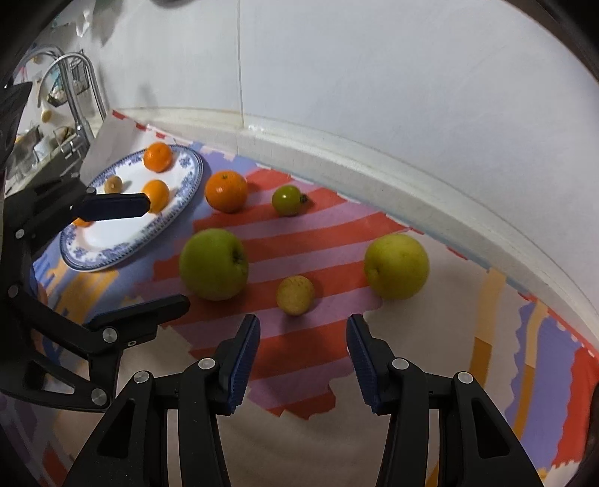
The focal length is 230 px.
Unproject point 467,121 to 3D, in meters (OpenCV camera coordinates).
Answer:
(0.126, -0.105, 0.119)

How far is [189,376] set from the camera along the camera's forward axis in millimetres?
65

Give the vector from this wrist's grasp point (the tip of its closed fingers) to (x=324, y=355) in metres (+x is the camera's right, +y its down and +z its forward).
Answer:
(0.014, 0.030, 0.018)

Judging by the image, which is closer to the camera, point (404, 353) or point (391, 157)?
point (404, 353)

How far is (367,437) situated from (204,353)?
0.410ft

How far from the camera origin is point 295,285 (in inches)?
5.99

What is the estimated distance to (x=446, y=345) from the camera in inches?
5.91

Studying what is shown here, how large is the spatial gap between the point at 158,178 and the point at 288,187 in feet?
0.596

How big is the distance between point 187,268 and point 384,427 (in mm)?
169

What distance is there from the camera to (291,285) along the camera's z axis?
152 mm

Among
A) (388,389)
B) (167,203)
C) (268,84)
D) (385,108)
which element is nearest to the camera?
(388,389)

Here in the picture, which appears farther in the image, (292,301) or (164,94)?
(164,94)

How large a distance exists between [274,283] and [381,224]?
11.1 centimetres

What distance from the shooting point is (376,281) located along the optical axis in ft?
0.514

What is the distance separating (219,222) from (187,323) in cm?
10.0

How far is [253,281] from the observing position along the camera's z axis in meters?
0.175

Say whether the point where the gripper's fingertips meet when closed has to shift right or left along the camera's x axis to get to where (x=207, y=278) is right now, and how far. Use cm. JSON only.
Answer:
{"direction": "left", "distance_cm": 6.0}

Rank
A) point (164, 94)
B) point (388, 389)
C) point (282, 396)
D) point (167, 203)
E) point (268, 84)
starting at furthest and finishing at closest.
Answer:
point (164, 94)
point (167, 203)
point (268, 84)
point (282, 396)
point (388, 389)

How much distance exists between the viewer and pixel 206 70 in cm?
19.1

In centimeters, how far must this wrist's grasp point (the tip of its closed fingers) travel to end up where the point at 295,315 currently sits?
2.7

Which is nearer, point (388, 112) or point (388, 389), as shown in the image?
point (388, 389)

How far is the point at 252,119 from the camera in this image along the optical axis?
226mm

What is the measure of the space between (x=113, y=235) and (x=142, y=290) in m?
0.089

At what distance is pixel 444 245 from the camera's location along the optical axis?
0.629ft

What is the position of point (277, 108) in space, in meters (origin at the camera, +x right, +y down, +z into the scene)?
(-0.025, -0.154, 0.200)

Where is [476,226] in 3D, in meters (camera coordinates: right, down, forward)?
(0.160, -0.029, 0.167)

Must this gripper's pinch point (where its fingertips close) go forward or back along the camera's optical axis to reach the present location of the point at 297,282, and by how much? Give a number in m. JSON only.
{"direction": "forward", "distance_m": 0.024}
